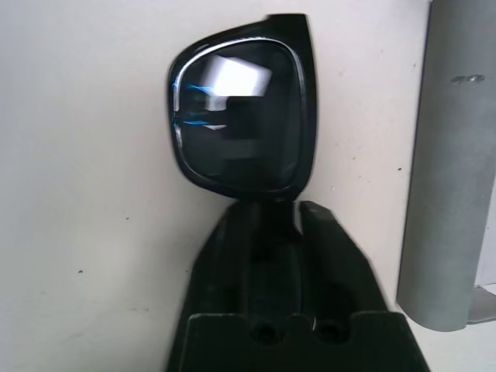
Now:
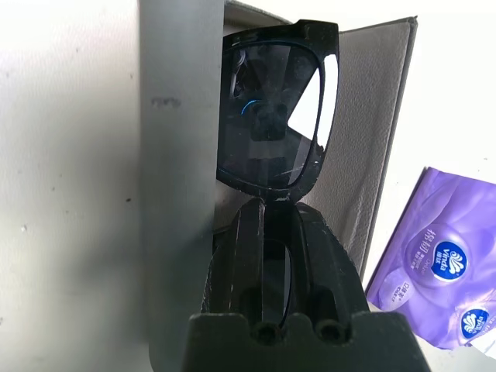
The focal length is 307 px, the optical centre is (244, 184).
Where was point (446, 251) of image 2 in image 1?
out of view
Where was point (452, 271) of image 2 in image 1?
out of view
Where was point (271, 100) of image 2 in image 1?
moved
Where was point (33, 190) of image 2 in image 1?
[349, 158]
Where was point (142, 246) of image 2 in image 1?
[408, 209]
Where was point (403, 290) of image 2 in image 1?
out of view
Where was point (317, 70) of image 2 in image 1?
moved
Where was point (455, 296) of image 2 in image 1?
out of view
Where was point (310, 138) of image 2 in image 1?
moved
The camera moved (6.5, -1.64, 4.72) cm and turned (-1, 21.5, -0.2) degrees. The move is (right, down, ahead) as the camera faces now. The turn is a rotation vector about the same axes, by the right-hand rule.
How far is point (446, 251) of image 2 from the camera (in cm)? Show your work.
Same point in image 1: out of view, so can't triangulate
Estimated depth ≈ 21.1 cm
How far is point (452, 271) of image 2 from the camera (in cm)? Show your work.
Same point in image 1: out of view, so can't triangulate
Estimated depth ≈ 20.7 cm
